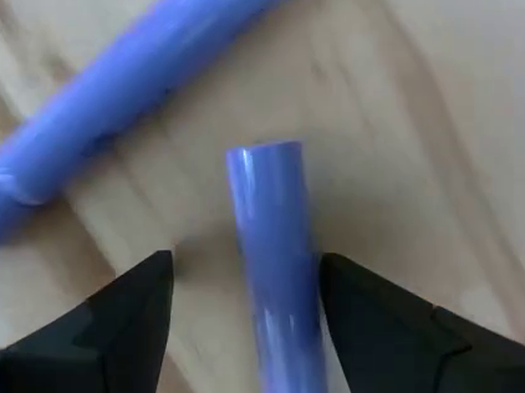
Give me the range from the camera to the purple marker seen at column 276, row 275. 9.7 centimetres
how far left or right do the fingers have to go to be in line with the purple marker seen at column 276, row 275 Right by 0.4 centimetres
